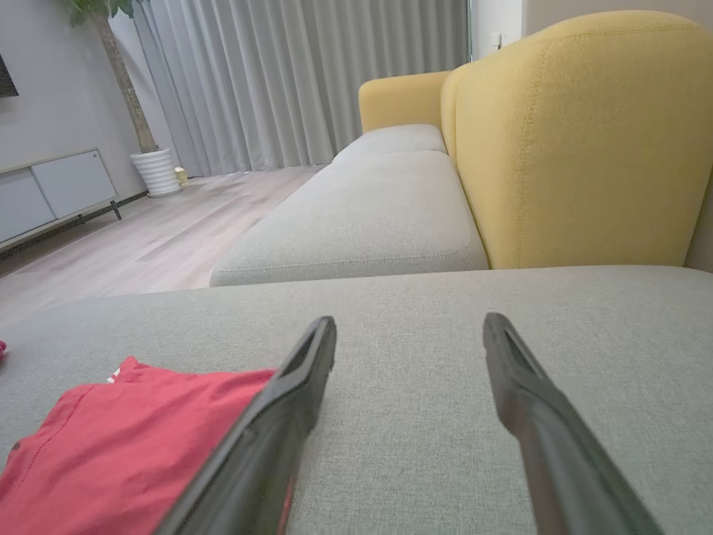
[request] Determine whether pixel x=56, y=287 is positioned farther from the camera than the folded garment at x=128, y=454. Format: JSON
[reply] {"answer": true}
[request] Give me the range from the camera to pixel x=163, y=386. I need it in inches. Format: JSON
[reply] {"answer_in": 12.7}
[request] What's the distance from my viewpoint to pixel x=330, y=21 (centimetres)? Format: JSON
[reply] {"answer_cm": 342.8}
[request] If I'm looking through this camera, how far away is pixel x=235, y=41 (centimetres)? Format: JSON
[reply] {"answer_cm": 362.5}
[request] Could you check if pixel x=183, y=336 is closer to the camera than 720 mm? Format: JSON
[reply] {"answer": true}
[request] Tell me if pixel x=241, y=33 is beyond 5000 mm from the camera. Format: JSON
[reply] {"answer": false}
